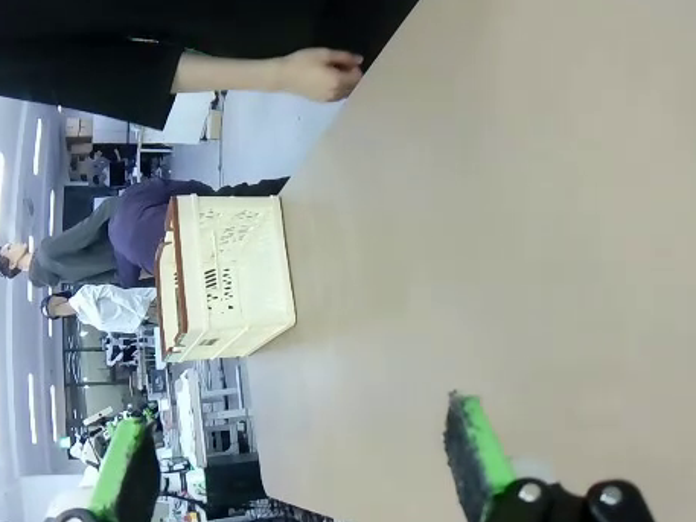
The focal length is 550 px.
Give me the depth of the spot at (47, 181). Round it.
529 cm

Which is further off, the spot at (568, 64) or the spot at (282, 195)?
the spot at (282, 195)

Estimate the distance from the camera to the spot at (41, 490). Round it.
455 cm

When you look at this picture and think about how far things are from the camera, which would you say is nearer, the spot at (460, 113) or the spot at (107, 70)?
the spot at (460, 113)

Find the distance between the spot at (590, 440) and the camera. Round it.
38 cm

